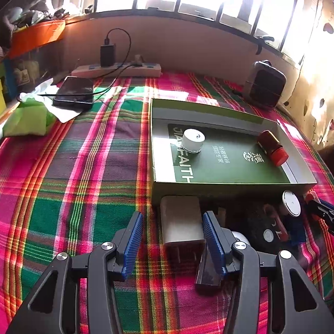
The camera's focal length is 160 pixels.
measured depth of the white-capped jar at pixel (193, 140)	18 cm
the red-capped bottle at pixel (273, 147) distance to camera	21 cm
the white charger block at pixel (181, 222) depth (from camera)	12 cm
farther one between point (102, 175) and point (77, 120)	point (77, 120)
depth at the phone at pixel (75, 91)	24 cm
